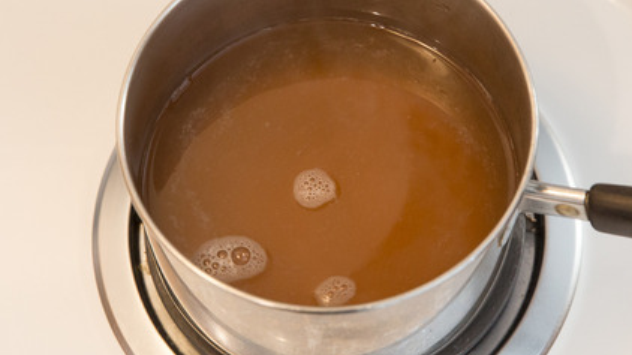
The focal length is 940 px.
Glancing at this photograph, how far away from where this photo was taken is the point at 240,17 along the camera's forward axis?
22.5 inches

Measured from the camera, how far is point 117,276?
540mm

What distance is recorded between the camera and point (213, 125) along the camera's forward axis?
575 mm

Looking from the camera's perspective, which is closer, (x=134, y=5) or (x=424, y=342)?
(x=424, y=342)

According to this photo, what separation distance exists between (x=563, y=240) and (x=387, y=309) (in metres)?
0.16

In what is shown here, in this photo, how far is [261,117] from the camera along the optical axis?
0.58m

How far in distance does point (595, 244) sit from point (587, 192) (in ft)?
0.29

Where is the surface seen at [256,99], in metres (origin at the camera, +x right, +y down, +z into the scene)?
(-0.04, -0.05, 0.58)

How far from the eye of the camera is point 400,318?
454 millimetres

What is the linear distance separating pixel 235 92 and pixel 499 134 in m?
0.16

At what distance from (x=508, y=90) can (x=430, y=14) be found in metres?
0.07

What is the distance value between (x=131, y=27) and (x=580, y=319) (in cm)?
32

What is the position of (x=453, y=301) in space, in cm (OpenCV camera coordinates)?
(7, 7, 50)

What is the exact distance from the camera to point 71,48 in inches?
23.3

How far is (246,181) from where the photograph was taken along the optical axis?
55 centimetres

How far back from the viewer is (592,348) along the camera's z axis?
51 cm

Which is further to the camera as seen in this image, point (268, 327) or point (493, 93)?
point (493, 93)

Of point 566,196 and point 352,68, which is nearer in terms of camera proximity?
point 566,196

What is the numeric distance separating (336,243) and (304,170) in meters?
0.05

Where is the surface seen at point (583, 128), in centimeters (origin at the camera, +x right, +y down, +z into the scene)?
(16, -3, 56)

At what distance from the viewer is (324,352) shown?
1.61 feet
